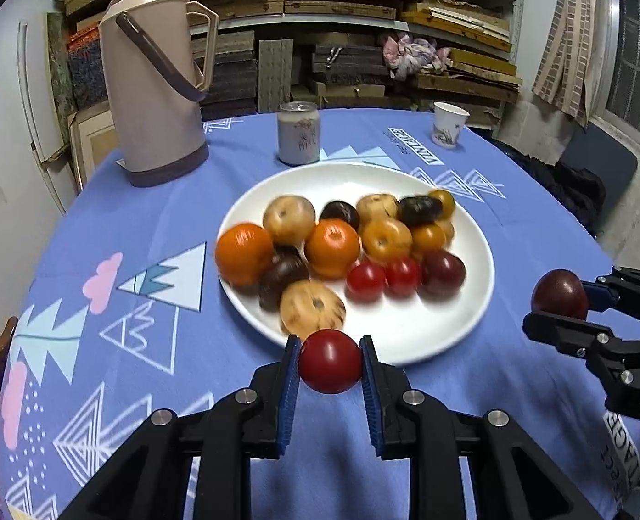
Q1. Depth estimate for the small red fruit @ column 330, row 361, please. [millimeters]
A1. 101

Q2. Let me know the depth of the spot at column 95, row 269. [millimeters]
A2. 259

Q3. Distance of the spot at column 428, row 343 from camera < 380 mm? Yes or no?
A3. Yes.

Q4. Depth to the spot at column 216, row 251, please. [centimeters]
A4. 19.5

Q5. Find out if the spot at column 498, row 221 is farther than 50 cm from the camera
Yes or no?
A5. No.

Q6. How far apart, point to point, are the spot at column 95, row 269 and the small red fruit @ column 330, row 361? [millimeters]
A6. 317

